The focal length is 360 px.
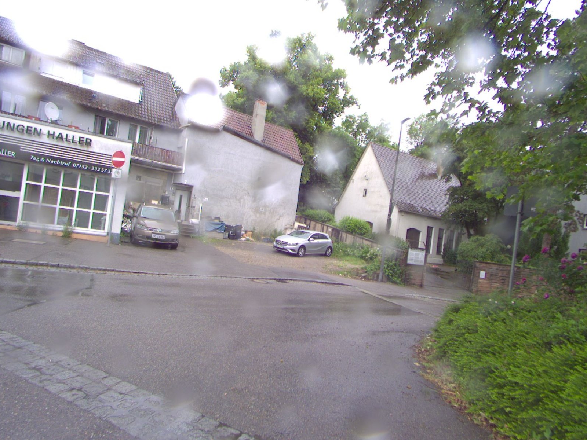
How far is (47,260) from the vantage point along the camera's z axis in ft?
26.9

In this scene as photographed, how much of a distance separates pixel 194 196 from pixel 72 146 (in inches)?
465

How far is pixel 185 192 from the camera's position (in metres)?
26.1

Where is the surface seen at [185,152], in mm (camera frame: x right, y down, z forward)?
(-7237, -4353, 24534)

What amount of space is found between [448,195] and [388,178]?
5281mm

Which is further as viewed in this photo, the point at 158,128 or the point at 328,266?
the point at 158,128

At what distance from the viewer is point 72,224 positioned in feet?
42.4

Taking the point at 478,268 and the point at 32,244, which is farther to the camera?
the point at 478,268

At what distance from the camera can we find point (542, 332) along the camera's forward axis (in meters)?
3.97

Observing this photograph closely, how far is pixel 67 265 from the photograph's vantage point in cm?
816

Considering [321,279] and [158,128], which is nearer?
[321,279]

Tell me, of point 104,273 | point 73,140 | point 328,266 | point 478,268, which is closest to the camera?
point 104,273

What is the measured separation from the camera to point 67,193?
13532 mm

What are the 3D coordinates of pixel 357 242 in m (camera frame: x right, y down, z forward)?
(4.16, 1.38, 23.34)

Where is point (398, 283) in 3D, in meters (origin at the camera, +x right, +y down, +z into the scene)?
(5.41, 3.13, 18.47)

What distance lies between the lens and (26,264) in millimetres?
7695

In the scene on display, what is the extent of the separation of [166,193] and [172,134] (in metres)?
3.97

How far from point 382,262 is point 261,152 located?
1267cm

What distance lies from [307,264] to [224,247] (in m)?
4.60

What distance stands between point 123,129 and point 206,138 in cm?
526

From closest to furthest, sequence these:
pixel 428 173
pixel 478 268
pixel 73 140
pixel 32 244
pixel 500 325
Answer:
pixel 500 325, pixel 32 244, pixel 73 140, pixel 478 268, pixel 428 173

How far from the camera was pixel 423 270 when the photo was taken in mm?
19413

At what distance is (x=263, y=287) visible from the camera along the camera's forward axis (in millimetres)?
10396
